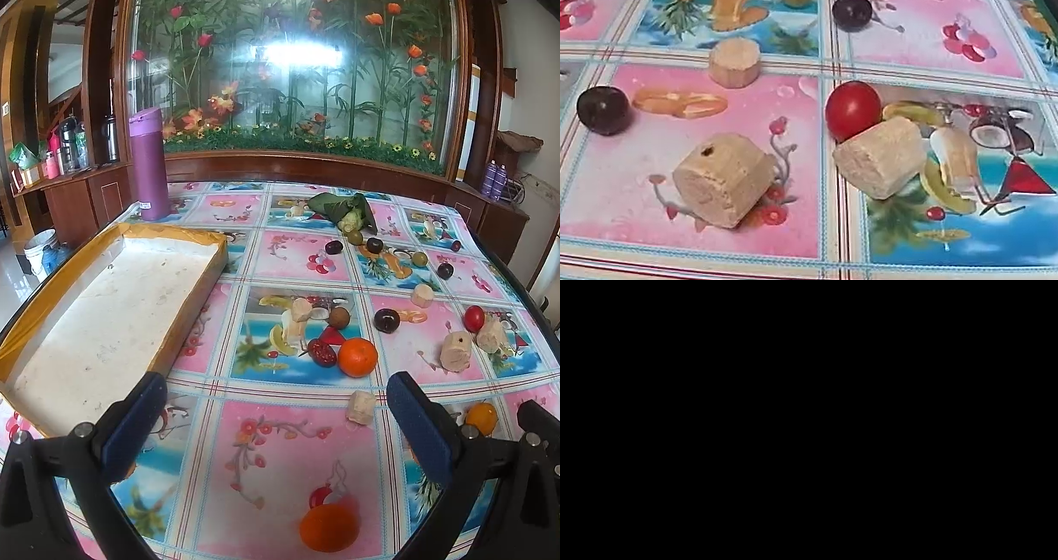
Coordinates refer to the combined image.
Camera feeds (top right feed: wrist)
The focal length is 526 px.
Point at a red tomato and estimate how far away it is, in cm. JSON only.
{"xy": [853, 109], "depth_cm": 26.2}
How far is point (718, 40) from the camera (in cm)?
33.6
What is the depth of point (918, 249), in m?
0.23
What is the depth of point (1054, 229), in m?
0.24
